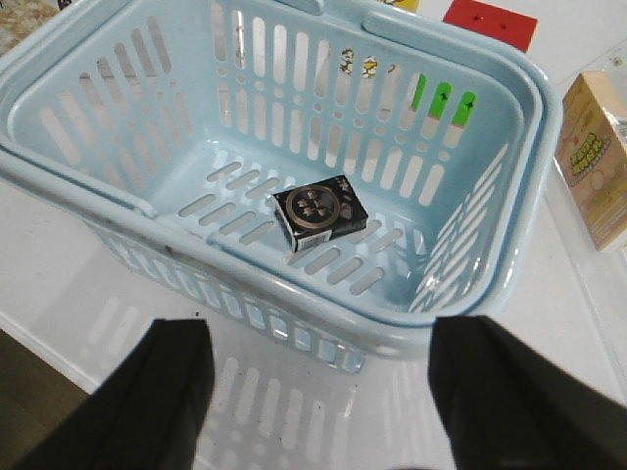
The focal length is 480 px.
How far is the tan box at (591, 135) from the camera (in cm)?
45.4
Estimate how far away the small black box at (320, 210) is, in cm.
44.8
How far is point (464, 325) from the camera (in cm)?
10.8
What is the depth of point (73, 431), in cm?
7.7
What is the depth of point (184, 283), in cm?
37.3
